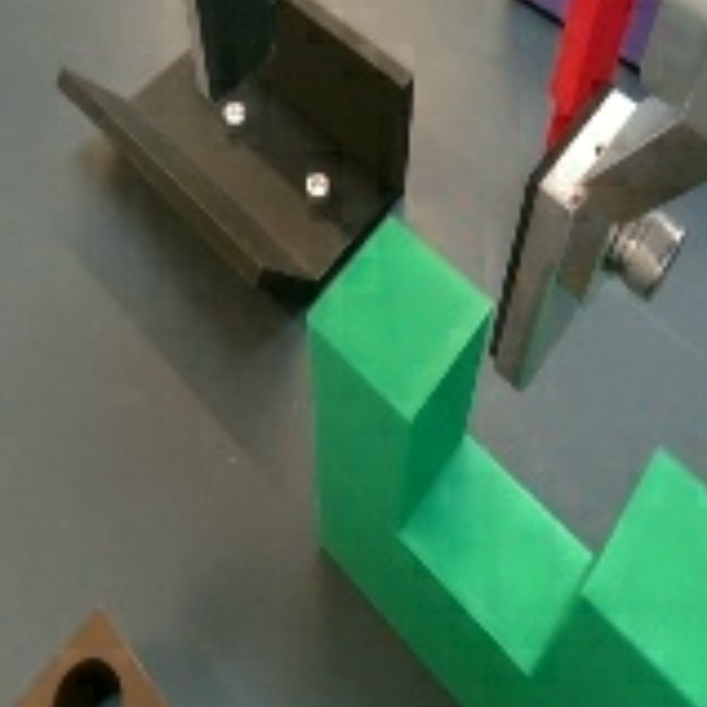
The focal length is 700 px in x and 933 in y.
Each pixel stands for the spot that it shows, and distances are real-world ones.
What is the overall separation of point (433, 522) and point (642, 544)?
0.198 ft

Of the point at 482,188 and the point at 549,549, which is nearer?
the point at 549,549

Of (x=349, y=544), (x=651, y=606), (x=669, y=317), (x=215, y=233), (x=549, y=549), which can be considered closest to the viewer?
(x=651, y=606)

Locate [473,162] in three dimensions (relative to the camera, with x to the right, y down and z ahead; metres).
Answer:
(0.054, -0.065, 0.311)

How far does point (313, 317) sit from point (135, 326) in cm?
14.2

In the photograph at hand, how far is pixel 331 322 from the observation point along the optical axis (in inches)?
6.06

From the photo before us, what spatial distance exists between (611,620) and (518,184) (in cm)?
20.2

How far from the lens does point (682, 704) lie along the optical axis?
12.5cm

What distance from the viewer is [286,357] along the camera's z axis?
268mm

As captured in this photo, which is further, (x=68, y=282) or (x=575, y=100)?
(x=68, y=282)

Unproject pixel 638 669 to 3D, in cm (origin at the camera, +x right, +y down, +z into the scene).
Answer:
(5.2, 4.3, 13.0)

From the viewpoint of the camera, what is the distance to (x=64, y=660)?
19.1 centimetres

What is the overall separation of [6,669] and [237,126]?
0.607 feet

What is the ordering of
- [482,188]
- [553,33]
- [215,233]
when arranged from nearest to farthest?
[215,233] → [482,188] → [553,33]

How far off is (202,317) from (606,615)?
187 mm

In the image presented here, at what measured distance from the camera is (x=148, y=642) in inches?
8.77

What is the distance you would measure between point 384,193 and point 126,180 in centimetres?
11.5

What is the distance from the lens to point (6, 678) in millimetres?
217

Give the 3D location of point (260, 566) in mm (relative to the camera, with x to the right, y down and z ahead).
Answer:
(-31, 54, 234)

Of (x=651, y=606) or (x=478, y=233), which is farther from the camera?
(x=478, y=233)

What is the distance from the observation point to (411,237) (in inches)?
6.44

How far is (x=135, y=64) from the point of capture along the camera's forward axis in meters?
0.34

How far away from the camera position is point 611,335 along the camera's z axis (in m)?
0.27
